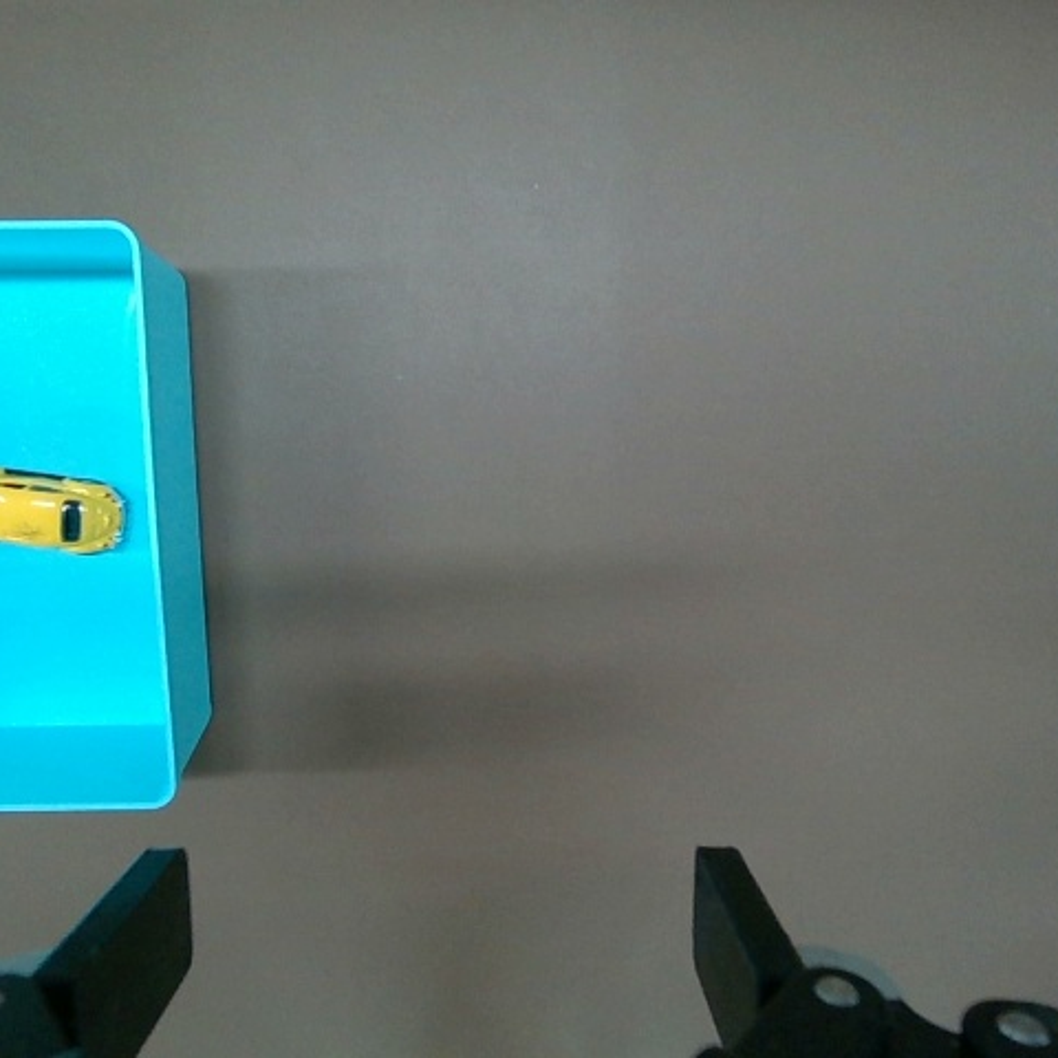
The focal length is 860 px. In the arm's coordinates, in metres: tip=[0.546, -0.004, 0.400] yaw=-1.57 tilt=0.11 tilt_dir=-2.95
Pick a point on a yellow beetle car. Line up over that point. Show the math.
Yellow beetle car: at (3, 505)
Going straight down, the gripper lands at: (468, 513)
Offset right in the image ≈ -0.274 m
Offset up in the image ≈ 0.019 m
Image right, in the arm's axes = (cos(yaw), sin(yaw)) = (cos(-1.57), sin(-1.57)) = (0.001, -1.000)
Image up, in the arm's axes = (-sin(yaw), cos(yaw)) = (1.000, 0.001)
Move = offset right * image right + offset up * image up = -0.274 * (0.001, -1.000) + 0.019 * (1.000, 0.001) = (0.019, 0.274) m
New position = tip + move = (0.546, -0.004) + (0.019, 0.274) = (0.565, 0.270) m
Distance to move = sqrt(0.019^2 + 0.274^2) = 0.275 m
Lined up before the move (within 0.02 m)? 0.275 >= 0.02, so no
